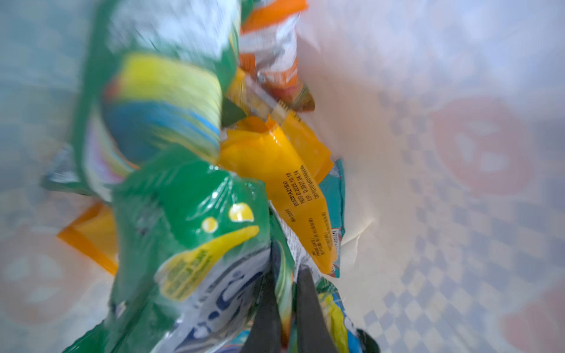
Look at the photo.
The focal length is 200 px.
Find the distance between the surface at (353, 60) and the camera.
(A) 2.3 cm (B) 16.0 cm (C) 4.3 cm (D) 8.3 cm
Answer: (B) 16.0 cm
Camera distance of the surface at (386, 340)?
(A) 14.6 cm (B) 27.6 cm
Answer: (A) 14.6 cm
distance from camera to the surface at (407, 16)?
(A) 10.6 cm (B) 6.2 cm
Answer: (A) 10.6 cm
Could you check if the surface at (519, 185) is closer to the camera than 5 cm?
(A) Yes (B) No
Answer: (B) No
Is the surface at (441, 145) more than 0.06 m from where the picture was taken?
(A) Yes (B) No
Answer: (A) Yes
